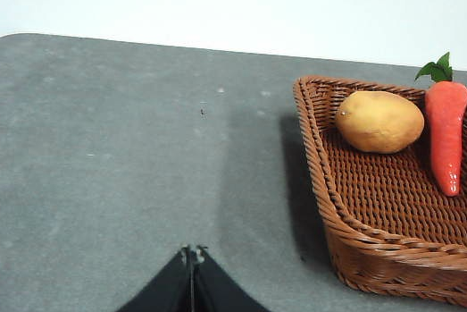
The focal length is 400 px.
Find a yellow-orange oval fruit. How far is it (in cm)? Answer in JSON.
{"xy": [379, 122], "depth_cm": 38.1}
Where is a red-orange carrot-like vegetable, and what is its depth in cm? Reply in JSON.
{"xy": [446, 133], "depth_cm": 38.7}
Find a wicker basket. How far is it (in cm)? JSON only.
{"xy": [364, 258], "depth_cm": 24.9}
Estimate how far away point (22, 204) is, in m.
0.321
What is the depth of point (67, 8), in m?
0.692
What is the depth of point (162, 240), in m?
0.301
